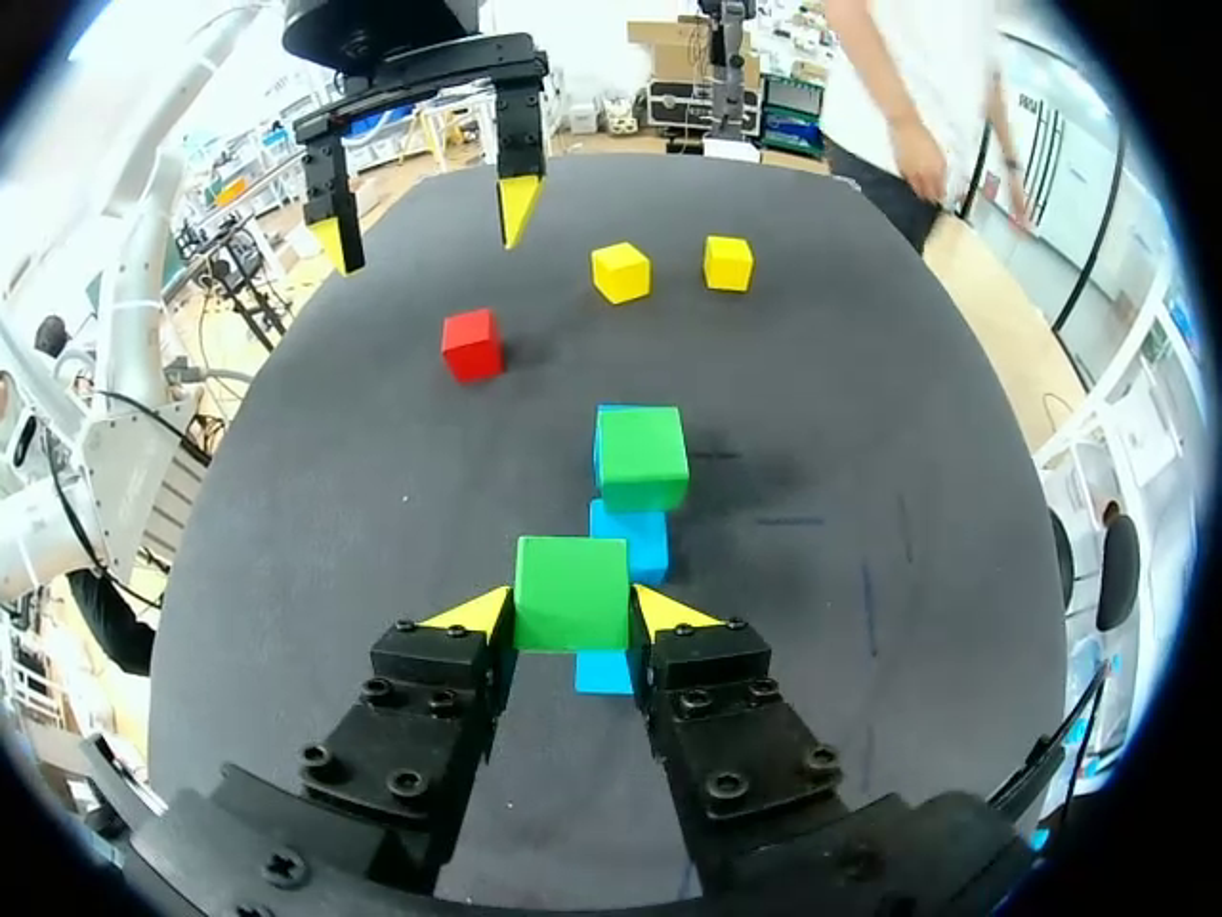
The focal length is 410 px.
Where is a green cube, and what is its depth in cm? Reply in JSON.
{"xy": [569, 583], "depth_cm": 9.9}
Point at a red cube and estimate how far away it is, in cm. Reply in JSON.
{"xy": [472, 354], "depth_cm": 22.8}
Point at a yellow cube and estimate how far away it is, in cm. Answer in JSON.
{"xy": [621, 268], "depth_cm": 24.9}
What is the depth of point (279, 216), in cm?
277.1
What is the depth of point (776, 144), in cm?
239.3
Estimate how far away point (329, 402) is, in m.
0.25
